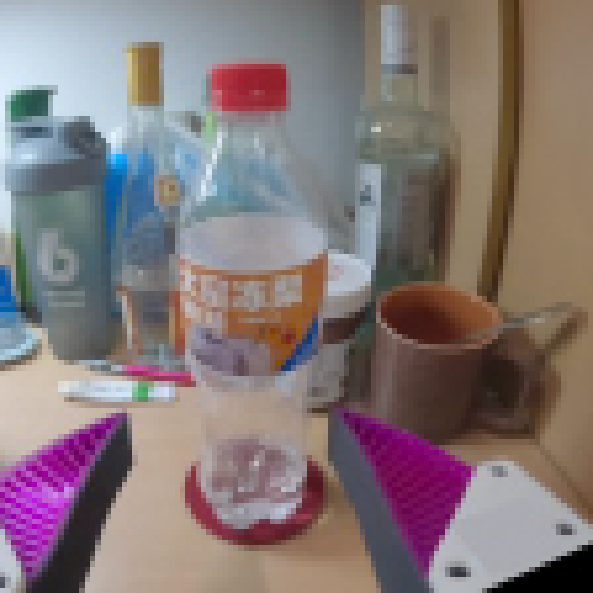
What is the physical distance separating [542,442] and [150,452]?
1.020ft

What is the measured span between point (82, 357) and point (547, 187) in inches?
16.96

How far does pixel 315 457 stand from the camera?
12.86 inches

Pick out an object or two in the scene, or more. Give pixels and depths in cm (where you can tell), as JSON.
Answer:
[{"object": "tall glass bottle", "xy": [405, 166]}, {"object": "clear drinking glass", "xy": [262, 473]}, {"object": "plastic water bottle", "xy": [251, 262]}, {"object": "brown mug", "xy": [442, 357], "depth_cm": 30.2}, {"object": "wooden table", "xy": [166, 579], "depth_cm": 22.6}, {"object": "red coaster", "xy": [262, 532], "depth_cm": 26.2}]

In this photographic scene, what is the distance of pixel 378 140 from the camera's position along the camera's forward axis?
367 millimetres

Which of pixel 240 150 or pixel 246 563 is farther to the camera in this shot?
pixel 246 563

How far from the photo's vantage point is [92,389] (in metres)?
0.37

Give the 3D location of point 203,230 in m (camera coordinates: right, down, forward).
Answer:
(-0.032, -0.023, 0.156)

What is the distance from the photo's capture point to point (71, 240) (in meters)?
0.35

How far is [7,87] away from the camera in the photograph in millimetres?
510

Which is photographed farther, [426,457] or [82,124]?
[82,124]

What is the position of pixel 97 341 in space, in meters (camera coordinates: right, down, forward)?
(-0.187, 0.047, 0.412)

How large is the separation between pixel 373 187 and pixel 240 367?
0.26 m

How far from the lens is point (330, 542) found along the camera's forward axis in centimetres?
26.1

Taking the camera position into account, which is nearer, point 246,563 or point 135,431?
point 246,563

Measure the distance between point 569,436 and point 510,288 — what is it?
13.6 centimetres

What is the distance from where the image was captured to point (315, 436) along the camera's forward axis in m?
0.35

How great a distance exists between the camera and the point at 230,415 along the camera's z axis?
0.19 m
